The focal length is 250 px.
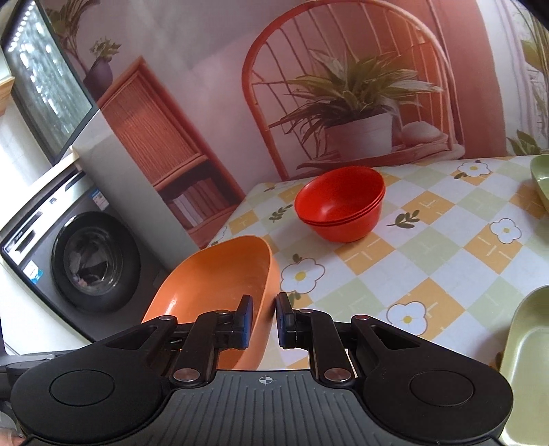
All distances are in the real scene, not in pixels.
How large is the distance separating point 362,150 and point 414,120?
0.434 feet

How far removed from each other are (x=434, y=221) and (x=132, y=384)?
1.089 feet

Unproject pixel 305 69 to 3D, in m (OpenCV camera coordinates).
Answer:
(0.081, -0.310, 0.391)

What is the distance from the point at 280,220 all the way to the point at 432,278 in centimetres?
26.5

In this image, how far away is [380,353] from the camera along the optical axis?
0.063 m

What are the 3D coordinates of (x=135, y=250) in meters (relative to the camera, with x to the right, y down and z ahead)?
(-0.664, 0.059, 1.244)

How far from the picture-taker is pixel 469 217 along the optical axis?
0.776ft

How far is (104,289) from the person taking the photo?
109.5 cm

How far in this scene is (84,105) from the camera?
1.023 m

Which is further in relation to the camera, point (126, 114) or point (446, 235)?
point (126, 114)

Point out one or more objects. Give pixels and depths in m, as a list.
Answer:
- washing machine (93, 260): 1.189 m
- table (429, 246): 0.245 m

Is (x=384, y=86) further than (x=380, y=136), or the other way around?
(x=380, y=136)

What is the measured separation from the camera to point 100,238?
1136mm

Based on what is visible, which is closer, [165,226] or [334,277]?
[334,277]

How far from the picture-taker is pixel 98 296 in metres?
1.041

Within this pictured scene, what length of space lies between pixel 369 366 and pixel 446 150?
541 mm

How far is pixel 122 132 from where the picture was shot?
0.555 meters

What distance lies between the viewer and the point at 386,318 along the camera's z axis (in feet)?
0.706
